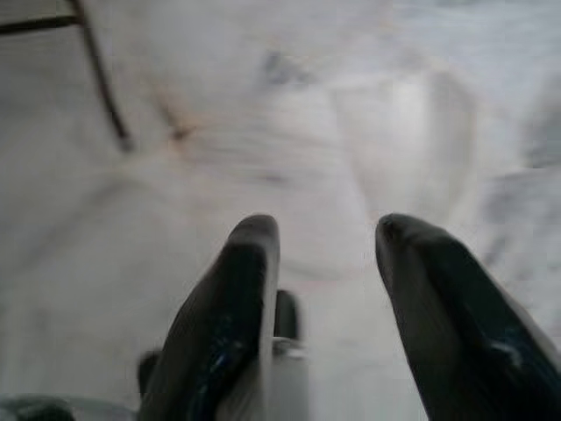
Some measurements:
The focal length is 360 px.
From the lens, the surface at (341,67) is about 30.2 in away.
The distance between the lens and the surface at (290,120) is 30.0 in.
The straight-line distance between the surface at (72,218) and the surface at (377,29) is 31.5 in.
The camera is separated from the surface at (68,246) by 31.1 in.
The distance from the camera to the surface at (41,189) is 32.0 in.
